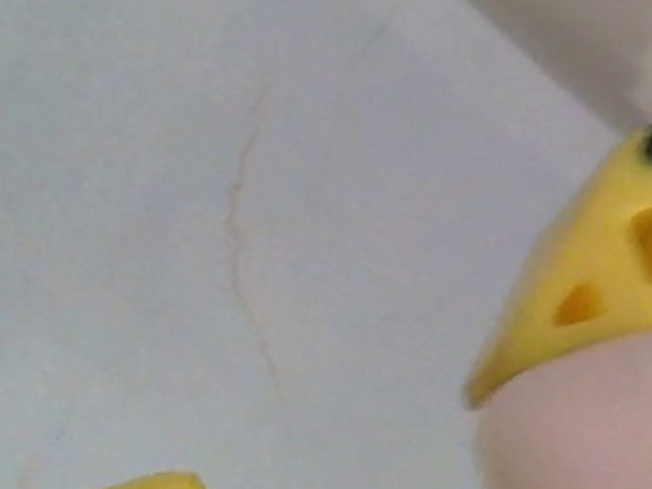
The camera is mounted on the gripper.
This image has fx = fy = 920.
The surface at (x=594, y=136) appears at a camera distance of 59 cm.
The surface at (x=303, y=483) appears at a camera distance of 38 cm.
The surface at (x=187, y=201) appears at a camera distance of 43 cm.
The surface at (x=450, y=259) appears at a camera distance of 48 cm.
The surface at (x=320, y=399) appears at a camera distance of 41 cm.
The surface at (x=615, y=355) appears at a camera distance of 9 cm.
